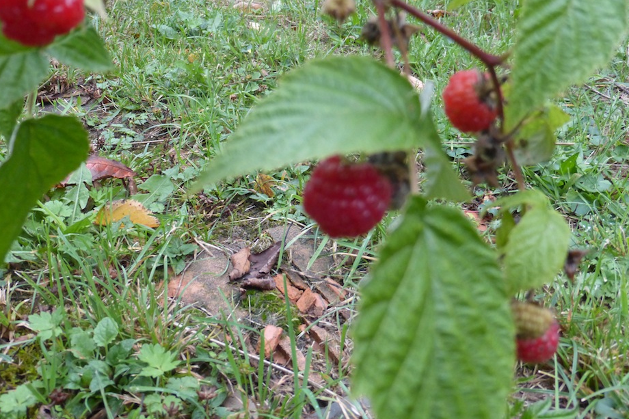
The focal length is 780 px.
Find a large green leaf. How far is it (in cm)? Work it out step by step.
Position in the image: (325, 119)
Opposite edges: (193, 186), (415, 94)
Span in pixels = sqrt((415 - 193)**2 + (186 - 94)**2) = 240 px
Real span ~ 5.3 cm
Distance = focal length * real span / span in pixels = 780 * 5.3 / 240 = 17.2 cm
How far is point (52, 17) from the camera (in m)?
0.190
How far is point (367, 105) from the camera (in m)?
0.175
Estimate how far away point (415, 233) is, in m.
0.182
